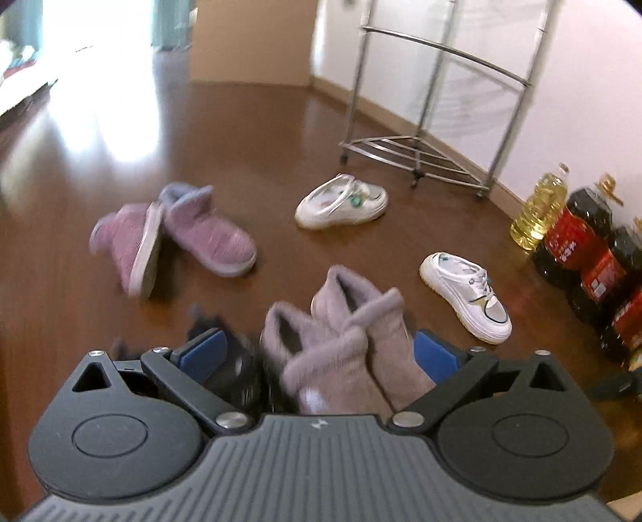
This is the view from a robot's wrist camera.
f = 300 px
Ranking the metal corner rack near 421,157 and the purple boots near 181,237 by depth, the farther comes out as the metal corner rack.
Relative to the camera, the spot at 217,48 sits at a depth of 1329 mm.
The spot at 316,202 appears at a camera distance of 691 mm.
